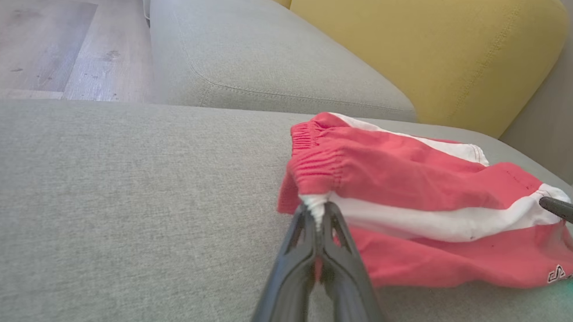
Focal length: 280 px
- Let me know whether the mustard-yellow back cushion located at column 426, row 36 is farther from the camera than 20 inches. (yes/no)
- Yes
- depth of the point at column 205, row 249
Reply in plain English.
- The distance from the camera to the point at column 205, row 249 is 6.2 inches.
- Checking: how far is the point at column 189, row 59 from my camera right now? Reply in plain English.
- The distance from the camera to the point at column 189, row 59 is 21.6 inches.
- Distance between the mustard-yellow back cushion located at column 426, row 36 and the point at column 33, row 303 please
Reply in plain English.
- From the mustard-yellow back cushion located at column 426, row 36 to the point at column 33, row 303 it is 34.7 inches.
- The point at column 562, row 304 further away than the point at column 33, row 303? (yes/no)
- Yes
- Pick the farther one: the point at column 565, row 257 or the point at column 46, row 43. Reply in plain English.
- Of the pair the point at column 565, row 257 and the point at column 46, row 43, the one farther out is the point at column 46, row 43.
